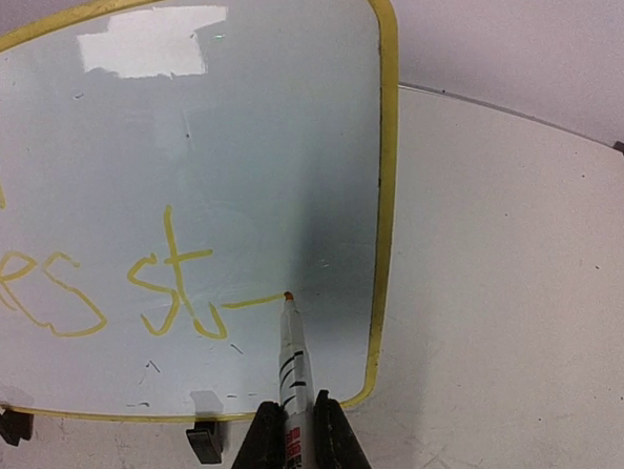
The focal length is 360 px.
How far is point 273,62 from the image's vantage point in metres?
0.103

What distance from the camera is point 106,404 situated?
18.0 cm

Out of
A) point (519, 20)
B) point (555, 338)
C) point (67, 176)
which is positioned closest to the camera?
point (67, 176)

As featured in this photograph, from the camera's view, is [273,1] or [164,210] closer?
[273,1]

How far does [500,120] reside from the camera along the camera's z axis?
0.376 m

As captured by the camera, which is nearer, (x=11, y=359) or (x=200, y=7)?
(x=200, y=7)

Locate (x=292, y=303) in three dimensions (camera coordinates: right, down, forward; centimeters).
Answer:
(-0.8, 2.8, 14.7)

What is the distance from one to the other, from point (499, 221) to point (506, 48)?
0.738 feet

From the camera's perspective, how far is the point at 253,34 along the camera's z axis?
9.8 centimetres

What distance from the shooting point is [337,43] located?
0.102 meters

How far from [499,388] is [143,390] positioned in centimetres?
23.5

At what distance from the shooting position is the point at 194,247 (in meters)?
0.136

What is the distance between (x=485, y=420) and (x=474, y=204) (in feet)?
0.607

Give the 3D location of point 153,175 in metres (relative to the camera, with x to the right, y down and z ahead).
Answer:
(-0.056, -0.021, 0.118)

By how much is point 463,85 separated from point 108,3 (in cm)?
43.6

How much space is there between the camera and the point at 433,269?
0.891 feet

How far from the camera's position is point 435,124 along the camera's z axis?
1.190 ft

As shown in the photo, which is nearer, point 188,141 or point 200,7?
point 200,7

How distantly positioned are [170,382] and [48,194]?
4.59 inches

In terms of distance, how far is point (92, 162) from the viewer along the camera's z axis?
4.41 inches

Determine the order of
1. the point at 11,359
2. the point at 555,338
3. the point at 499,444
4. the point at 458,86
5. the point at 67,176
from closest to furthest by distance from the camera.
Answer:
1. the point at 67,176
2. the point at 11,359
3. the point at 499,444
4. the point at 555,338
5. the point at 458,86

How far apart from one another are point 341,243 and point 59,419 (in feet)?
0.796

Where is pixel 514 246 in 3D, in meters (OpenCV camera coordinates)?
(0.177, 0.011, 0.284)
